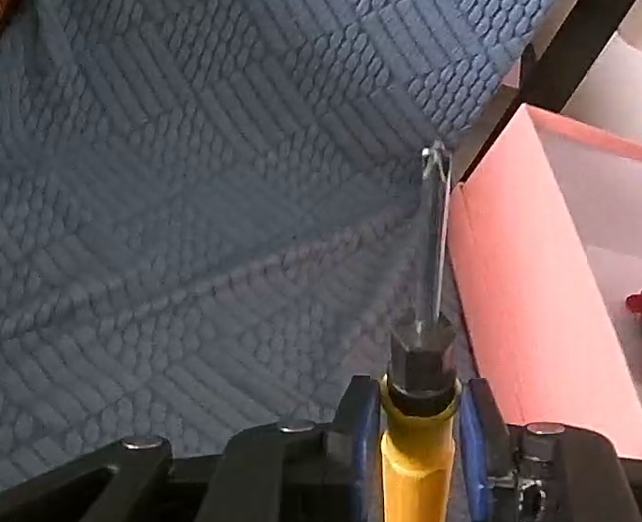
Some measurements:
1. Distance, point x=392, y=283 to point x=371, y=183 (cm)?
10.1
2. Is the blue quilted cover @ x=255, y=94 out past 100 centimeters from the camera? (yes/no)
no
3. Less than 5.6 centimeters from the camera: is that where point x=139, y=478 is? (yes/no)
no
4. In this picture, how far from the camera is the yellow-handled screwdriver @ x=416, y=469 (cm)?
13.7
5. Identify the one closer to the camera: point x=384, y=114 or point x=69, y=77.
point x=69, y=77
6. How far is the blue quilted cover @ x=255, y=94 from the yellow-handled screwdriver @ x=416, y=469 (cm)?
41.3
